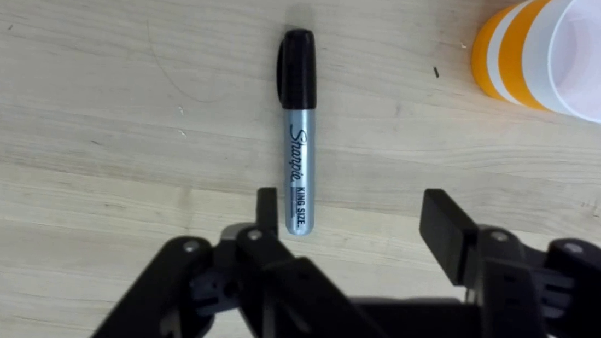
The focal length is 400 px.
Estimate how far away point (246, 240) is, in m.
0.120
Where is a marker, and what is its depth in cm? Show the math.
Location: (300, 131)
Edge pixels: (296, 28), (296, 234)
Apparent size = 234 - 28 = 206 px
Real size ≈ 14.0 cm
Distance from the camera = focal length * real size / apparent size = 400 * 14.0 / 206 = 27.2 cm
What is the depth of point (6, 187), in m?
0.288
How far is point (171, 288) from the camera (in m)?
0.096
